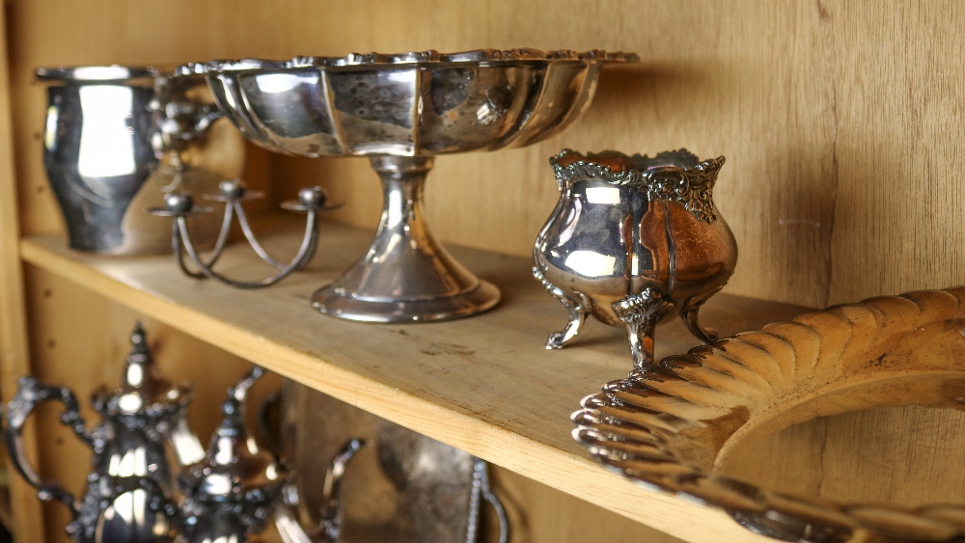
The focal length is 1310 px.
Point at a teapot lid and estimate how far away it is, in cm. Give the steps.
Location: (141, 384)
Edge pixels: (139, 322), (142, 413)
Size in the image = √((142 - 139)² + (413 - 322)²) = 91 px
Physical size ≈ 6.7 cm
Distance = focal length · physical size / size in the image = 1310 · 6.7 / 91 = 96.5 cm
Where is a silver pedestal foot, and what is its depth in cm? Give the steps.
Location: (404, 261)
Edge pixels: (400, 157), (406, 321)
Size in the image = √((406 - 400)² + (321 - 157)²) = 164 px
Physical size ≈ 9.2 cm
Distance = focal length · physical size / size in the image = 1310 · 9.2 / 164 = 73.5 cm
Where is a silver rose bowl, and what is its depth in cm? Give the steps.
Location: (404, 146)
Edge pixels: (254, 142), (636, 57)
Size in the image = √((636 - 254)² + (142 - 57)²) = 391 px
Physical size ≈ 19.8 cm
Distance = focal length · physical size / size in the image = 1310 · 19.8 / 391 = 66.3 cm
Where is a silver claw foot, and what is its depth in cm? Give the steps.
Location: (570, 306)
Edge pixels: (537, 267), (571, 339)
Size in the image = √((571 - 537)² + (339 - 267)²) = 80 px
Physical size ≈ 3.9 cm
Distance = focal length · physical size / size in the image = 1310 · 3.9 / 80 = 63.9 cm
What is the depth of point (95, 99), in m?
0.88
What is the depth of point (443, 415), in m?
0.59
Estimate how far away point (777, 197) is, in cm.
72.0
